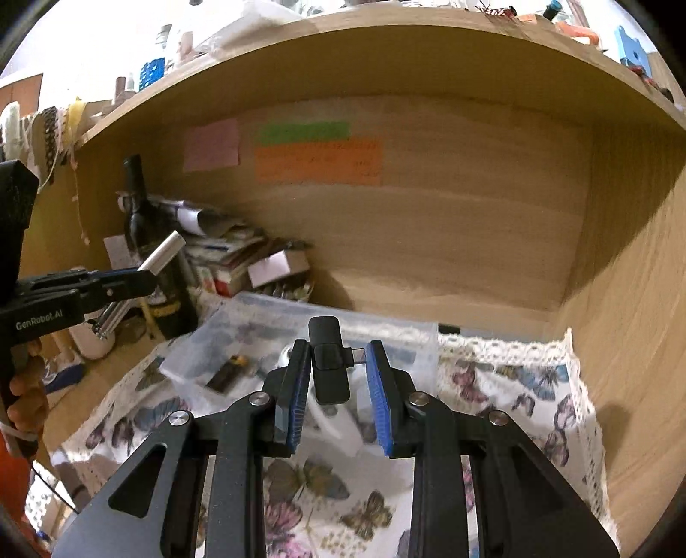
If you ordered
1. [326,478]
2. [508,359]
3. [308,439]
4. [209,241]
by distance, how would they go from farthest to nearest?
[209,241], [508,359], [308,439], [326,478]

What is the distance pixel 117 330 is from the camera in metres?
0.371

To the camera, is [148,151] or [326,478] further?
[148,151]

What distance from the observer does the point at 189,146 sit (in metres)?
0.402

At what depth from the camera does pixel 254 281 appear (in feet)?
1.289

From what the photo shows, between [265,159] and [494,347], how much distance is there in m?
0.444

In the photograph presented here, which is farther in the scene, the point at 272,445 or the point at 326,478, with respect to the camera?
the point at 326,478

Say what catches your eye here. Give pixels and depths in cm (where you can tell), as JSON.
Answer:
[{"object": "black dongle", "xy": [327, 365], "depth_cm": 11.6}, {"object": "clear bin", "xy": [257, 317]}]

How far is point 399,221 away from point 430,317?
6.52 inches

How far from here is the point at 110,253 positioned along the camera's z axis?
0.351 metres

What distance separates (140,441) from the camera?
199 millimetres

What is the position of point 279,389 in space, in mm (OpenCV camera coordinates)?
(-19, 36, 84)

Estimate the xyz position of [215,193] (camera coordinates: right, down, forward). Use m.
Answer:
(-0.223, -0.169, 0.435)

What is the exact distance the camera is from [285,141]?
1.159 ft

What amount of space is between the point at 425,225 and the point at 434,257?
0.164 feet

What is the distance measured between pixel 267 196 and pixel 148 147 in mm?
319

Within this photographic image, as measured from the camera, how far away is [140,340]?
1.198 feet

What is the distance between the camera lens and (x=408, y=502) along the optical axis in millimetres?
166
